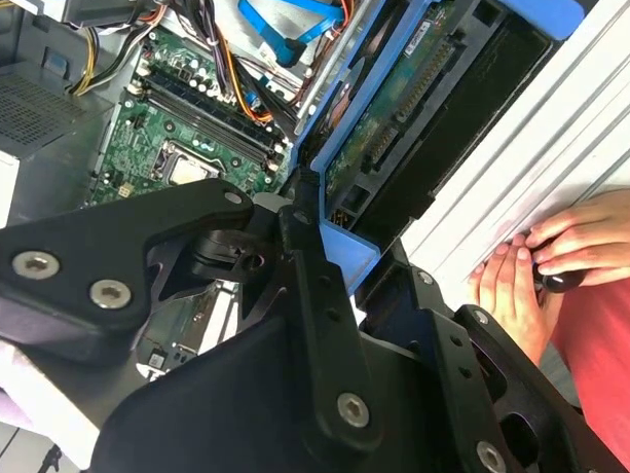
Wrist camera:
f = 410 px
Which is further into the scene, the spot at (141, 238) or the spot at (458, 132)? Use a full sentence.
Answer:
In terms of distance to the camera, between the spot at (141, 238) and the spot at (458, 132) the larger belongs to the spot at (458, 132).
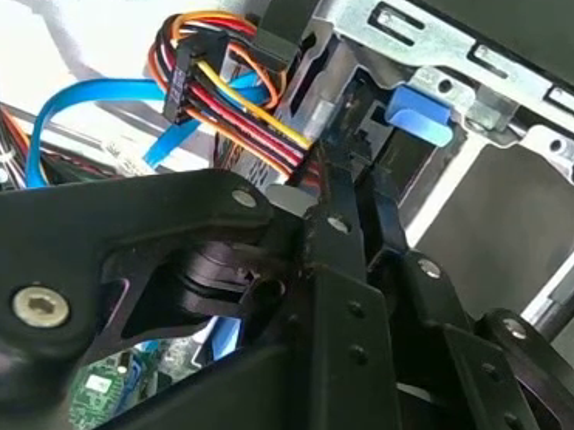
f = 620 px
Which is further into the scene, the spot at (102, 11) or the spot at (110, 370)? Use a full sentence.
Answer:
In terms of distance to the camera, between the spot at (102, 11) and the spot at (110, 370) the larger belongs to the spot at (110, 370).
